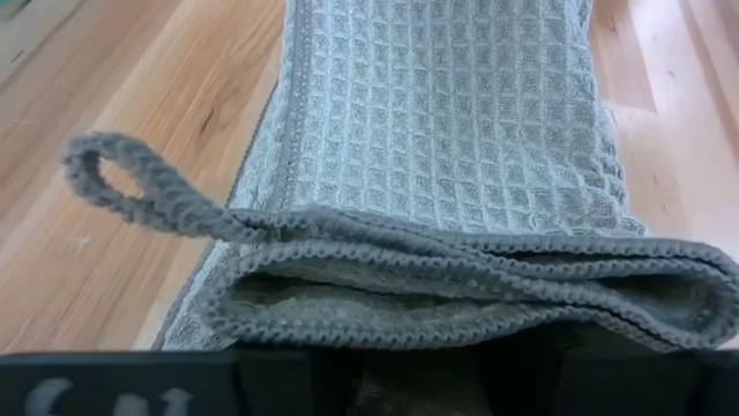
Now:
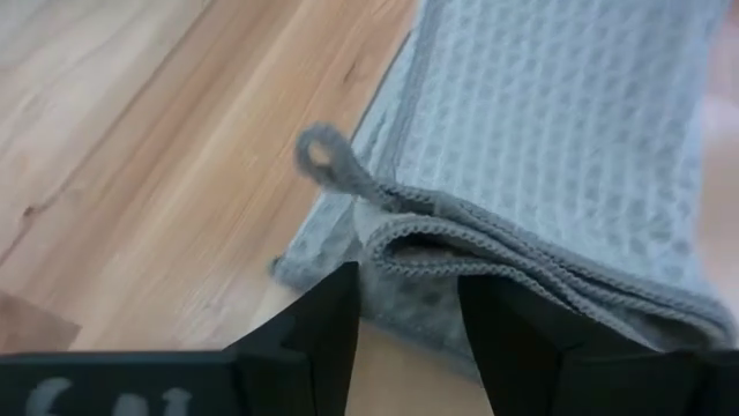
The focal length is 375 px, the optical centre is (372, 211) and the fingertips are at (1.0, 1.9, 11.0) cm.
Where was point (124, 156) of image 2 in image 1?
out of view
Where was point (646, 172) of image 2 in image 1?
[567, 163]
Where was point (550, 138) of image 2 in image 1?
[459, 150]
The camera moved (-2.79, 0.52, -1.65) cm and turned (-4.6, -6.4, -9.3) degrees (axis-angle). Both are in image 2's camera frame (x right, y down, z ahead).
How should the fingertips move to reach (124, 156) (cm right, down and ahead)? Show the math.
In image 1: out of view, so can't triangulate
Depth by eye ≈ 12.7 cm
Right of the camera = (x - centre x) × depth / focal length = (124 - 372) × 12.7 / 375 = -8.4 cm
Down from the camera = (y - centre y) × depth / focal length = (156 - 211) × 12.7 / 375 = -1.9 cm
From the fingertips = (right, down, depth) - fingertips = (-8.4, -1.9, 12.7) - (1.0, 1.9, 11.0) = (-9.4, -3.8, 1.7) cm
Between the fingers? no
